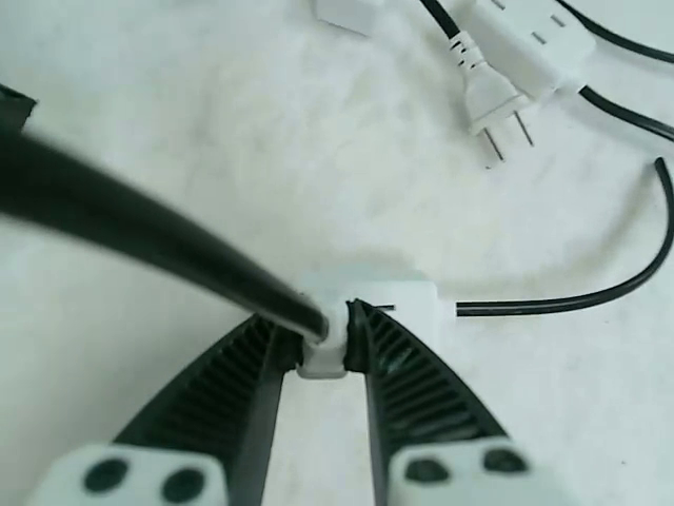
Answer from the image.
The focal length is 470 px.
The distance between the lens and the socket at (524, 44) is 19 centimeters.
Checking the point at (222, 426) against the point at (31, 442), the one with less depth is the point at (222, 426).
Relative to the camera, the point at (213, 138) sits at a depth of 19 centimeters.
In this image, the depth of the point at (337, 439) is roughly 17 centimeters.
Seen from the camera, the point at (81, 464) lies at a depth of 7 centimeters.
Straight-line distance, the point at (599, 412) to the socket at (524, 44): 14 centimeters.
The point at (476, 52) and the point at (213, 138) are 11 centimeters apart.
